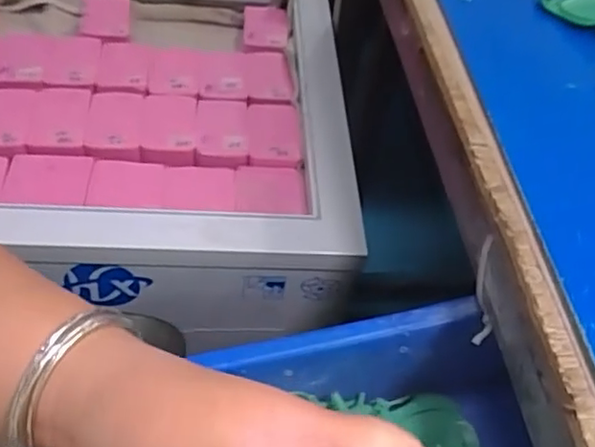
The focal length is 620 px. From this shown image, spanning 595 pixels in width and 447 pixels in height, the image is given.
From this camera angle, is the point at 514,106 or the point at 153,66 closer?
the point at 514,106

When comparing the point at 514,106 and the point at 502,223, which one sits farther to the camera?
the point at 514,106

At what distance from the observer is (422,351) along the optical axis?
0.326 m

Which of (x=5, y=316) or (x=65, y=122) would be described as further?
(x=65, y=122)

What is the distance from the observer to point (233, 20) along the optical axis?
0.697 meters

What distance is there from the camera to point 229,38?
27.11 inches

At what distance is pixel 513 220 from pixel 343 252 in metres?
0.188

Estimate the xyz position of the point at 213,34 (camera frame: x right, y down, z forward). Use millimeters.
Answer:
(-93, -206, 689)

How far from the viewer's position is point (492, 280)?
0.292m

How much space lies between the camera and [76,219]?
17.39 inches

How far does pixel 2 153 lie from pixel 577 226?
17.02 inches

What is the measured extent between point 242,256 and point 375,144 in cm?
80.3

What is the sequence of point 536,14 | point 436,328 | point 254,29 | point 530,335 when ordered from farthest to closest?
point 254,29 > point 536,14 > point 436,328 > point 530,335

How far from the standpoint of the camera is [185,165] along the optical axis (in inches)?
20.64

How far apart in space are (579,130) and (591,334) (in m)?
0.140

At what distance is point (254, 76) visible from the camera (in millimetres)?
595

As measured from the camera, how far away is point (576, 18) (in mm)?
380

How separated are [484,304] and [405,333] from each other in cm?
4.2

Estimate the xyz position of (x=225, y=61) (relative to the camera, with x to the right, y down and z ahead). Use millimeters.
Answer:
(-70, -155, 605)

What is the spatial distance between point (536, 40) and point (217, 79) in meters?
0.299

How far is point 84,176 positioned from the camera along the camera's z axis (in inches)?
20.24

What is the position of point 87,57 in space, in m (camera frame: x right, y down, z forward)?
(-0.194, -0.153, 0.577)

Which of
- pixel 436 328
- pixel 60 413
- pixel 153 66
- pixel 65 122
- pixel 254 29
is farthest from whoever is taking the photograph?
pixel 254 29
